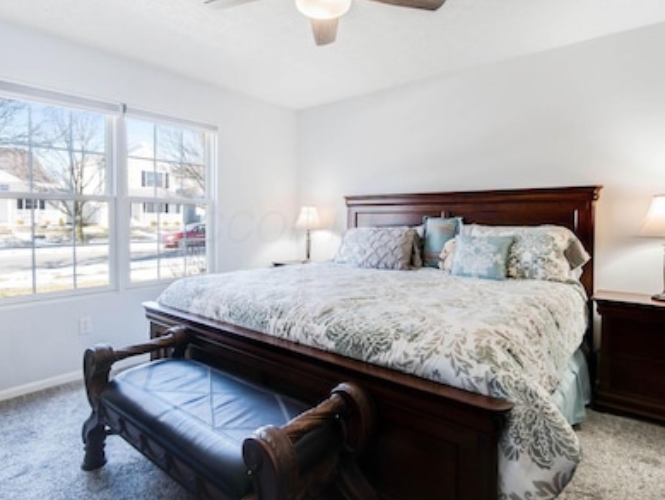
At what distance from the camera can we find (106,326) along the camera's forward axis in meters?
3.14

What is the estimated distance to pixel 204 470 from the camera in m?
1.37

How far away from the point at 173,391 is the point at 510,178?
2895 mm

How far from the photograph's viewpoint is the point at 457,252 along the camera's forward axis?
2962 mm

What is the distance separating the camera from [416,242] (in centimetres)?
335

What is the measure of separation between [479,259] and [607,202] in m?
1.03

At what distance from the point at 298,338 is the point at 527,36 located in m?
2.64

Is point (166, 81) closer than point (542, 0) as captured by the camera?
No

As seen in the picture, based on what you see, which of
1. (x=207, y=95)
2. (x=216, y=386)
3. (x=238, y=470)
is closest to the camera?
(x=238, y=470)

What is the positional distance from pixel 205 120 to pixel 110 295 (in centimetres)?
176

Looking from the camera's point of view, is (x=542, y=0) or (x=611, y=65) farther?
(x=611, y=65)

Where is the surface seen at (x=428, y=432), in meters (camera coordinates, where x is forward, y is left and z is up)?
(1.42, -0.31, -0.60)

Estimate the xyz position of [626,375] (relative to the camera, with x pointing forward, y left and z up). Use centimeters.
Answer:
(266, -176, -74)

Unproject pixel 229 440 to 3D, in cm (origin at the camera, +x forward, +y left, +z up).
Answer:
(139, 35, -63)

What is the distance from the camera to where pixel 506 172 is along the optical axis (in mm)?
3371

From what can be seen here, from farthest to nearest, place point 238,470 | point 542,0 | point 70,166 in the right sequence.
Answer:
point 70,166 → point 542,0 → point 238,470

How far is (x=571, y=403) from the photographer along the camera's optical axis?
2404mm

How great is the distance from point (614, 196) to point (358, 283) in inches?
76.5

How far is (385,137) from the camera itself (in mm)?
4031

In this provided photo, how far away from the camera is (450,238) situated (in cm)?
331

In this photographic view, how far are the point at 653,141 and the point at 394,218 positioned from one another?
6.33ft

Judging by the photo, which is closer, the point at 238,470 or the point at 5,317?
the point at 238,470

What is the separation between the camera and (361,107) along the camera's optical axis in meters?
4.17
